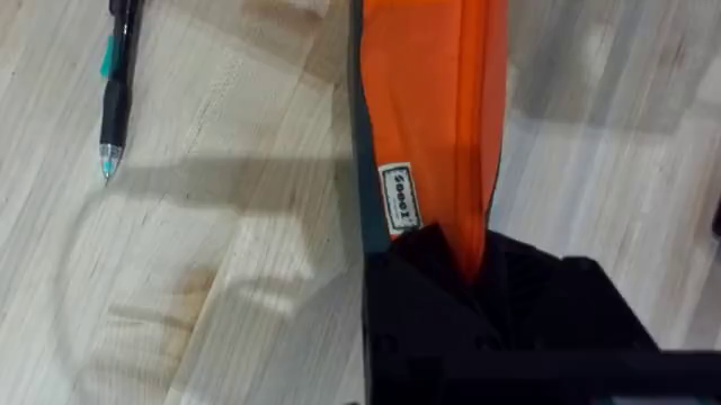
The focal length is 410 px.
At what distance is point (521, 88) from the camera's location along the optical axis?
0.28 metres

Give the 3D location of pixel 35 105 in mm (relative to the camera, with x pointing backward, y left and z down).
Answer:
(-220, 173, -55)

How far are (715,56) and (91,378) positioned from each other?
0.47 metres

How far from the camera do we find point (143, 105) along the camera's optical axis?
0.757 feet

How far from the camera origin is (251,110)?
242 mm

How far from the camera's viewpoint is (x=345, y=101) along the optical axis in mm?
254

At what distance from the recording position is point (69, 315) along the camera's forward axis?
221 mm

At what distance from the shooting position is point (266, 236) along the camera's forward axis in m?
0.24

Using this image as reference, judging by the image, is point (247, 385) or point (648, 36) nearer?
point (247, 385)

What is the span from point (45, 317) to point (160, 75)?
14.5 cm

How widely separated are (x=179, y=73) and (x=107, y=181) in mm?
73

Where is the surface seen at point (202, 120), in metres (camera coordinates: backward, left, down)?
(-0.237, 0.089, -0.050)

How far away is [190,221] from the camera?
0.767 ft

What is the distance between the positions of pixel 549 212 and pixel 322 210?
0.15 meters

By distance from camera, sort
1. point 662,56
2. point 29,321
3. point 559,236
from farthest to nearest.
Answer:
point 662,56, point 559,236, point 29,321

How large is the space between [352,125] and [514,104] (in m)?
0.11

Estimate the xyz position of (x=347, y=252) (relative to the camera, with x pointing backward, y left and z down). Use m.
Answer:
(-0.251, 0.006, 0.028)

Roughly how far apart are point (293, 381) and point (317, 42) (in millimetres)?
205

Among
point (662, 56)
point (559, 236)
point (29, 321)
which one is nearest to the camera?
point (29, 321)

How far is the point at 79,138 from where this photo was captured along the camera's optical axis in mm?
224

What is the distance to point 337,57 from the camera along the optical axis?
25.3cm

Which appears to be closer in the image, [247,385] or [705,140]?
[247,385]
